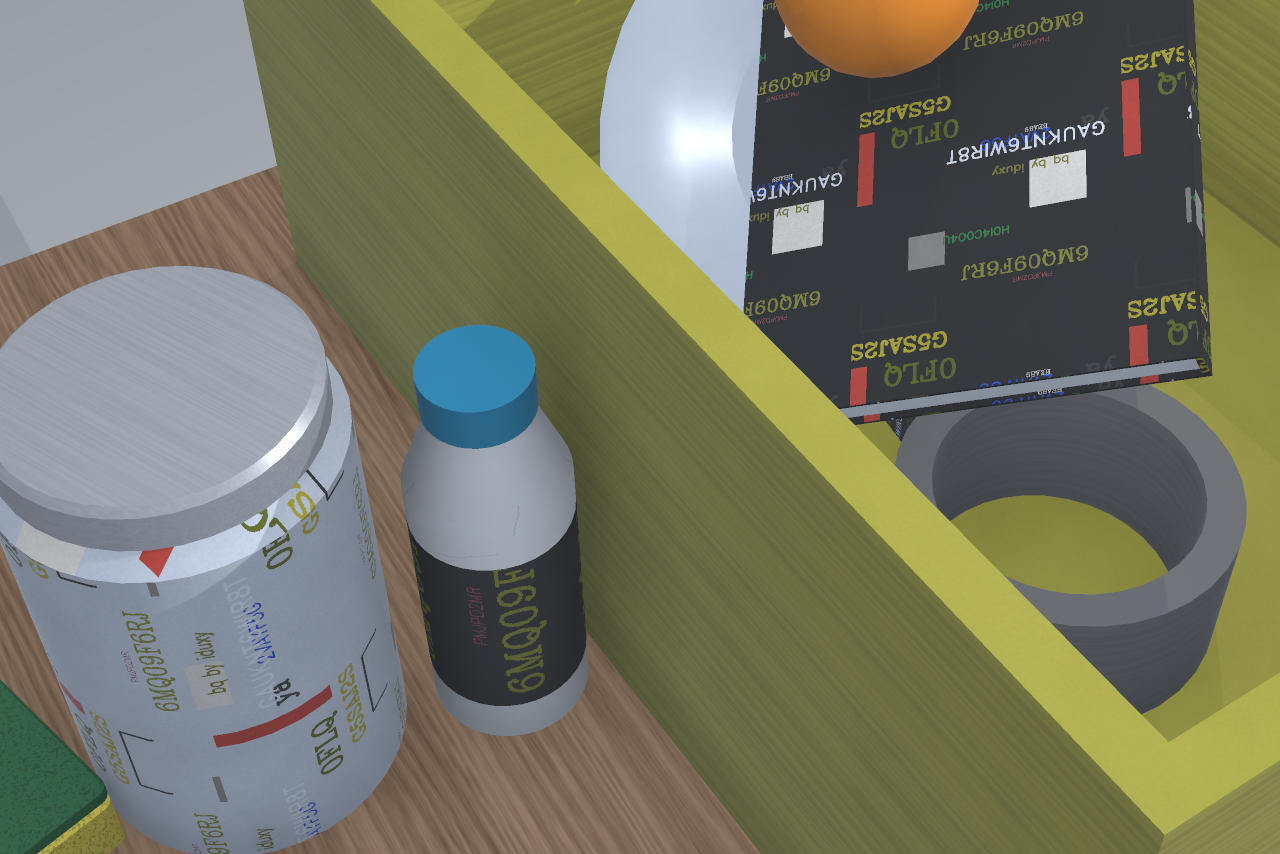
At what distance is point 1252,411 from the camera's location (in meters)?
0.63

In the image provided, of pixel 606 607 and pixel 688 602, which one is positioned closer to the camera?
pixel 688 602

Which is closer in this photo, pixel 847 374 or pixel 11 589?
pixel 847 374

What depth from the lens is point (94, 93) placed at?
7.363ft

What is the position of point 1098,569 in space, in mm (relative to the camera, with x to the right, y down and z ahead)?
(138, 43, 592)

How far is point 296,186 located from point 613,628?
0.20 meters

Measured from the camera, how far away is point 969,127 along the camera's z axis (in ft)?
1.82

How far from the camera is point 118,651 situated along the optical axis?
1.517 ft

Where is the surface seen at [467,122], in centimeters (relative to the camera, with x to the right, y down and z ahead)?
(-4.3, -7.6, 48.9)

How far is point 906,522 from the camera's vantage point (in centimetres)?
39.0

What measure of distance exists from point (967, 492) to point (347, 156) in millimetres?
213

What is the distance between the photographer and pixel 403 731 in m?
0.55

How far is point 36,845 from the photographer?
1.673ft

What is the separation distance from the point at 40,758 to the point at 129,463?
12.7 cm

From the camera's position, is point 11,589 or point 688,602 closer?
point 688,602

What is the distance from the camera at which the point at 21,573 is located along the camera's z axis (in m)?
0.46

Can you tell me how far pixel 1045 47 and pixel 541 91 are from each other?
0.669 feet
